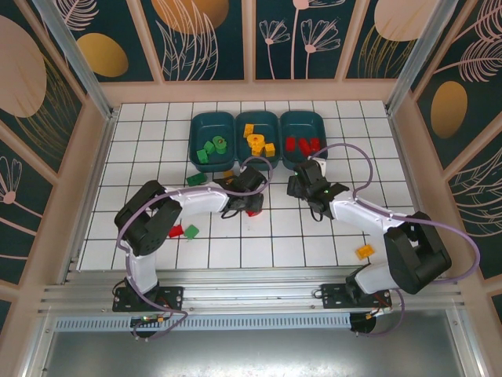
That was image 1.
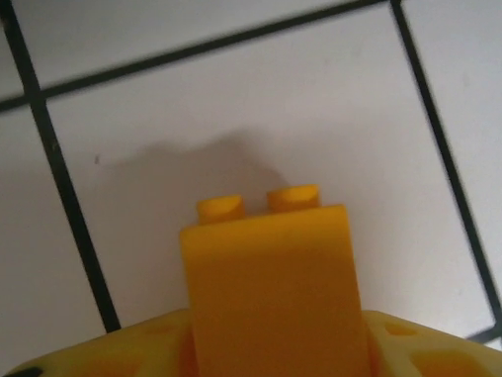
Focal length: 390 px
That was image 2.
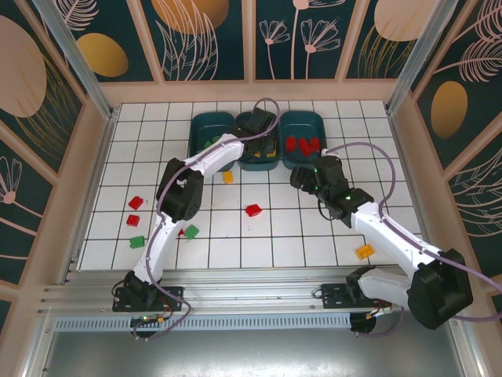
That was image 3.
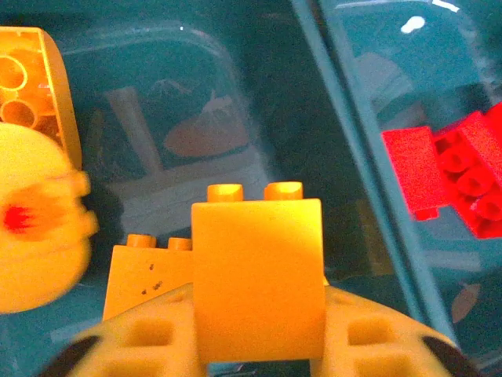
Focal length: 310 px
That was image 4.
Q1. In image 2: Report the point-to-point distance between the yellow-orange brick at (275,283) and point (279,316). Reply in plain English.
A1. The Euclidean distance from the yellow-orange brick at (275,283) to point (279,316) measures 0.006 metres.

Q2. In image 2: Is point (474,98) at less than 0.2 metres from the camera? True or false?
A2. true

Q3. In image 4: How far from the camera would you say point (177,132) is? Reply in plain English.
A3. From the lens, point (177,132) is about 0.157 metres away.

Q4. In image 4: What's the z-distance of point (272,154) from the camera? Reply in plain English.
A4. The distance between the lens and point (272,154) is 0.159 metres.

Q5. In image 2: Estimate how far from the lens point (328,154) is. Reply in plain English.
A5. The depth of point (328,154) is 0.105 metres.

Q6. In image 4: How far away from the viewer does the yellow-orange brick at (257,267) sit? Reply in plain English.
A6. From where the picture was taken, the yellow-orange brick at (257,267) is about 0.076 metres away.

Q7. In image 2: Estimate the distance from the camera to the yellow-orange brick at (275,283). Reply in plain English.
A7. The depth of the yellow-orange brick at (275,283) is 0.071 metres.

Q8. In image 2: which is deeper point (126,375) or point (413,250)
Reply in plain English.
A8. Comparing point (126,375) with point (413,250), the object at greater depth is point (413,250).

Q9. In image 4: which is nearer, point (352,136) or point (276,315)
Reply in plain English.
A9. When point (352,136) and point (276,315) are compared by distance to the camera, the closer is point (276,315).

